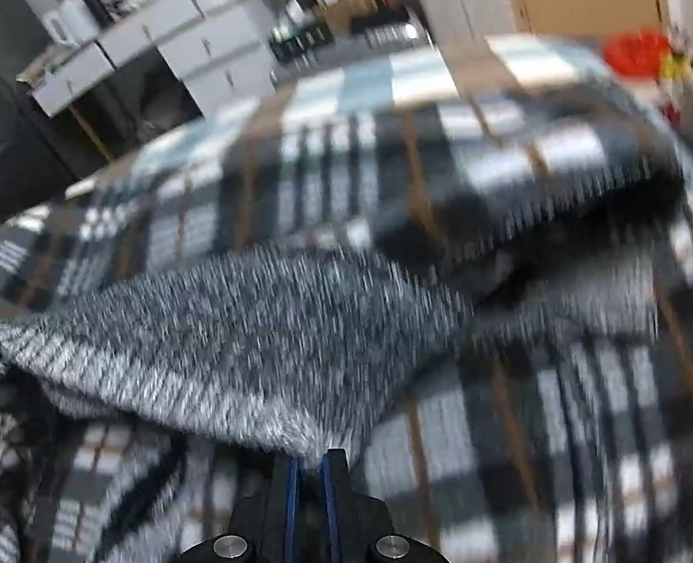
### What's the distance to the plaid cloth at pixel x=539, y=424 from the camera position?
about 5.4in

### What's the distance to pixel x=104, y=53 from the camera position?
about 46.8in

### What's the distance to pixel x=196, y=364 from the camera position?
about 6.2in

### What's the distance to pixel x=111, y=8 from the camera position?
about 45.0in

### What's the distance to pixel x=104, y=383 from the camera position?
about 5.9in

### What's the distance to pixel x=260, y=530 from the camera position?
about 3.0in

